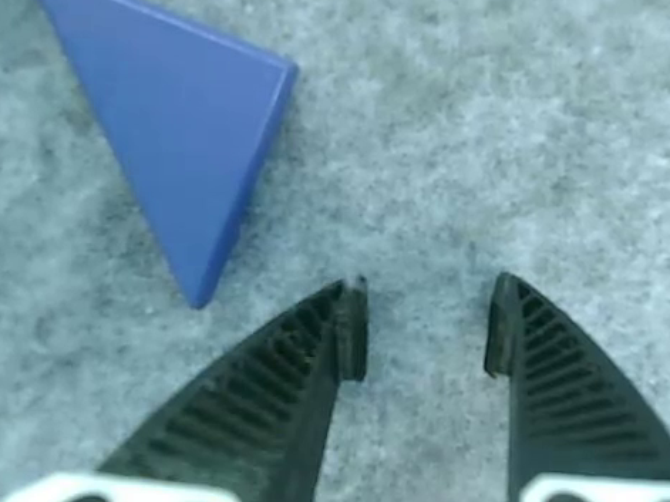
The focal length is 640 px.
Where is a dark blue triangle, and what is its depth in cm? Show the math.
Location: (188, 100)
Endpoints: (106, 137), (274, 55)
Apparent size = √((274 − 106)² + (137 − 55)²) = 187 px
Real size ≈ 3.1 cm
Distance from the camera = focal length × real size ÷ apparent size = 640 × 3.1 ÷ 187 = 10.6 cm
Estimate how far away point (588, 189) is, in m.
0.117
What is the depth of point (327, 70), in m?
0.115
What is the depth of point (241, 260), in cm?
11.8
